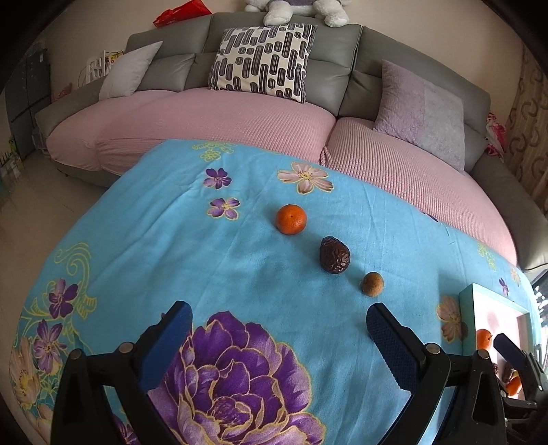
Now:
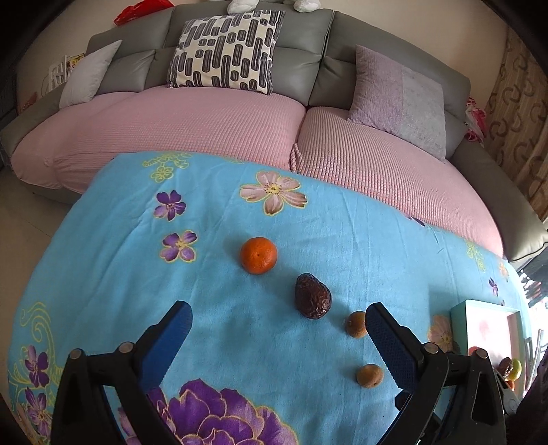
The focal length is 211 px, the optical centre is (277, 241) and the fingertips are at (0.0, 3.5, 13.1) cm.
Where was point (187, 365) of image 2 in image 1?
[220, 298]
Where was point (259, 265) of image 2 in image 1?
[292, 224]
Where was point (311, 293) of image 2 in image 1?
[333, 246]
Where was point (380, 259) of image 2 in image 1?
[394, 238]
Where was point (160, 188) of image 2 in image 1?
[208, 165]
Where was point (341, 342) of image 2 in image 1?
[357, 299]
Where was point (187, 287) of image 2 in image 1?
[228, 237]
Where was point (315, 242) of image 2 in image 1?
[338, 217]
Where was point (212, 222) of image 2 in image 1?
[254, 193]
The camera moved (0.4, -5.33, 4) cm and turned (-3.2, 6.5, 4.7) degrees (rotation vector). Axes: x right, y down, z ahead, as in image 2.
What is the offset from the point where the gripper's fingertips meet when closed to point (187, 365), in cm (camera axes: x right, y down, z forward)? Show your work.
Same point in image 1: (220, 298)
Lens distortion: too large to triangulate
Depth by eye ≈ 13.7 cm
Right of the camera ≈ -7.2 cm
Down from the camera ≈ 10.0 cm
From the fingertips = (right, down, depth) - fingertips = (-7.2, 10.0, 13.7) - (0.0, 3.5, 13.1) = (-7.2, 6.5, 0.6) cm
Would closing now pinch that exact spot? no
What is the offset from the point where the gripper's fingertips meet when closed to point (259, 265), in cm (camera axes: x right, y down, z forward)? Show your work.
Same point in image 1: (292, 224)
Lens distortion: small
With the camera's turn undone = (292, 224) rotated by (3.2, -6.5, -4.7) degrees = (266, 212)
Shift in y = 212 - 265 = -53 px
Pixels from centre = 212 - 241 = -29 px
Depth = (focal length * move down - pixels from centre * move ahead) / shift = (211 * (-5.33) - (-29) * 4) / (-53) = (-1124.63 - (-116)) / (-53) = -1008.63 / (-53) = 19.0 cm
Right of the camera = (x - centre x) * depth / focal length = (259 - 277) * 19.0 / 211 = -1.6 cm
Down from the camera = (y - centre y) * depth / focal length = (265 - 241) * 19.0 / 211 = 2.2 cm
From the fingertips = (right, down, depth) - fingertips = (-1.6, 2.2, 19.0) - (0.0, 3.5, 13.1) = (-1.6, -1.3, 5.9) cm
Would closing now pinch that exact spot? no
